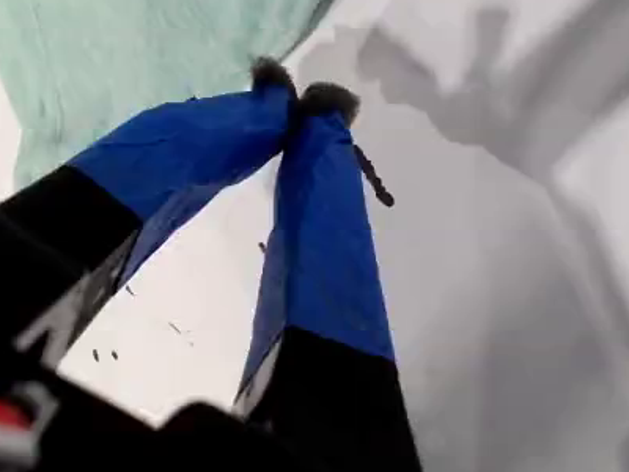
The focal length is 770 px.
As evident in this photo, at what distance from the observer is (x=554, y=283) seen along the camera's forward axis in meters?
0.165

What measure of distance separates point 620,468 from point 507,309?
0.126ft

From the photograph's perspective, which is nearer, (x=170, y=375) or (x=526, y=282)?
(x=526, y=282)

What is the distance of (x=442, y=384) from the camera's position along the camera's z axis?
188mm

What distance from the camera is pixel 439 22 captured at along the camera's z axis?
0.538 ft

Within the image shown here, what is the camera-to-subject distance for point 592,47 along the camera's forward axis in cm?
14.8

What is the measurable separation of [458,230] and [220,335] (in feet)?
0.287

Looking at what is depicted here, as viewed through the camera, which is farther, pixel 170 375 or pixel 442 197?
pixel 170 375

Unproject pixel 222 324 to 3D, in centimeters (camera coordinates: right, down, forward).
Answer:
(-2.7, 2.6, 22.9)

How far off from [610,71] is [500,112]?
23 mm

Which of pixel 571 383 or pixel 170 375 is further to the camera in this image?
pixel 170 375

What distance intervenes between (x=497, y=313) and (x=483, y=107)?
0.151 ft

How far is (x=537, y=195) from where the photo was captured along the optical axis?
163mm

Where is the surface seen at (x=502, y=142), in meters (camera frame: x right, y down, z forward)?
(0.040, -0.020, 0.164)

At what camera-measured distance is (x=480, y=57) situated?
0.161m

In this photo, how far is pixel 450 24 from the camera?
0.163 meters

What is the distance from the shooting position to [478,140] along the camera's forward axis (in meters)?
0.167

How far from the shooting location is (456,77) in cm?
16.5

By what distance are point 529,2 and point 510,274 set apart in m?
0.058

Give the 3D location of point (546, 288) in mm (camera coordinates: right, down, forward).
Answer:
(49, 11, 166)
